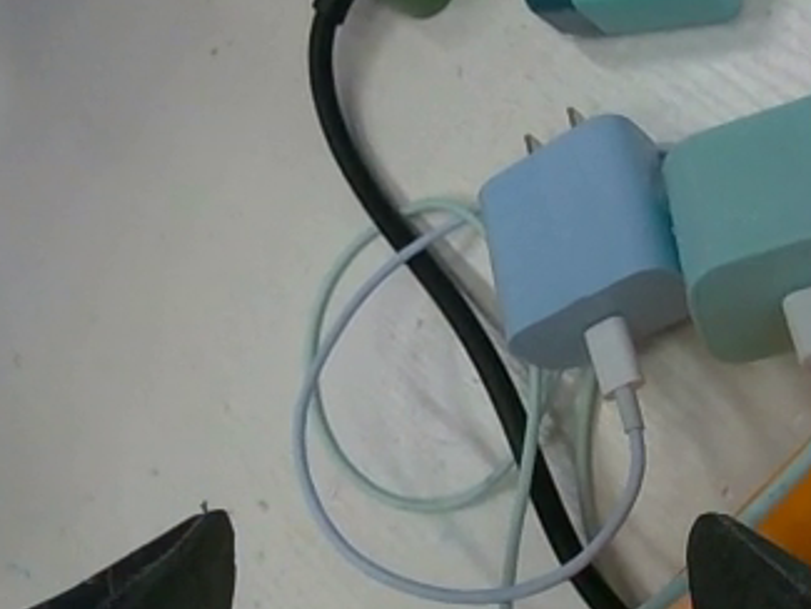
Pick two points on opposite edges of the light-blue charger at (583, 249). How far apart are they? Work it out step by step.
True size ≈ 4.4 cm
Opposite edges: (561, 132), (597, 323)
Size in the image = √((597 - 561)² + (323 - 132)²) = 194 px
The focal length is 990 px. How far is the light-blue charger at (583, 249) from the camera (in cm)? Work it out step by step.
Distance = focal length × true size / size in the image = 990 × 4.4 / 194 = 22.5 cm
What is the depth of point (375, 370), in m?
0.281
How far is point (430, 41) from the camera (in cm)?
26.7
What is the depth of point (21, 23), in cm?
36.2
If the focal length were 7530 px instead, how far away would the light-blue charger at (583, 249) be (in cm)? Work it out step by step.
Distance = focal length × true size / size in the image = 7530 × 4.4 / 194 = 170.8 cm
